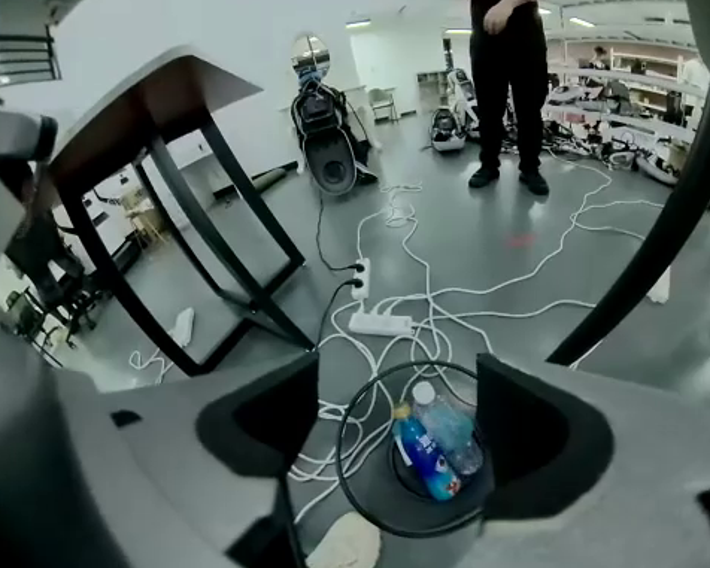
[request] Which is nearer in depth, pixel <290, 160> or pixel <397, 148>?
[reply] pixel <397, 148>
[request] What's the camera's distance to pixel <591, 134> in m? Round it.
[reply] 1.4 m
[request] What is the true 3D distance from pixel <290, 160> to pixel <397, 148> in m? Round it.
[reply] 1.4 m
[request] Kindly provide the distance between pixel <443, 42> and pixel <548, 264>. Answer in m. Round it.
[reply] 6.8 m
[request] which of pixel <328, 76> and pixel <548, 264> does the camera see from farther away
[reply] pixel <328, 76>
